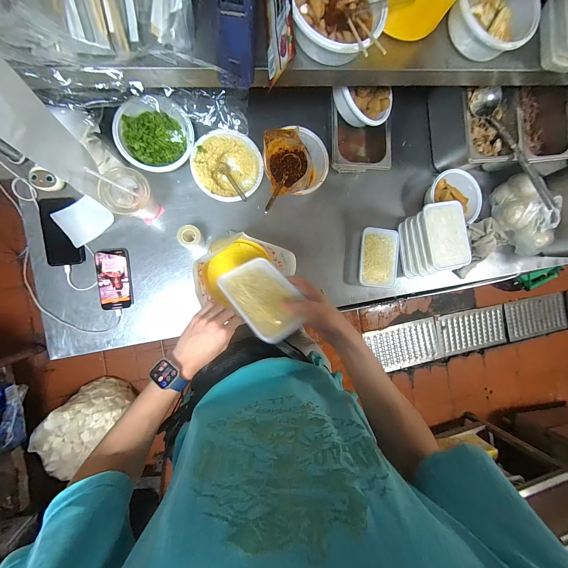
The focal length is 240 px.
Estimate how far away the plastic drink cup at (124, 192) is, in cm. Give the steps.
Opposite edges: (85, 169), (163, 214)
True size parallel to the image plane: about 19.9 cm
Size in the image = sqrt((163 - 85)^2 + (214 - 169)^2) = 90 px
Distance = focal length * true size / size in the image = 240 * 19.9 / 90 = 53.1 cm
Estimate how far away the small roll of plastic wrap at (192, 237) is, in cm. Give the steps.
Opposite edges: (176, 238), (204, 238)
True size parallel to the image plane: about 6.7 cm
Size in the image = 204 - 176 = 28 px
Distance = focal length * true size / size in the image = 240 * 6.7 / 28 = 57.4 cm
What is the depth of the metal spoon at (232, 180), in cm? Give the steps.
Opposite edges: (219, 162), (247, 199)
True size parallel to the image plane: about 11.5 cm
Size in the image = sqrt((247 - 219)^2 + (199 - 162)^2) = 46 px
Distance = focal length * true size / size in the image = 240 * 11.5 / 46 = 60.0 cm
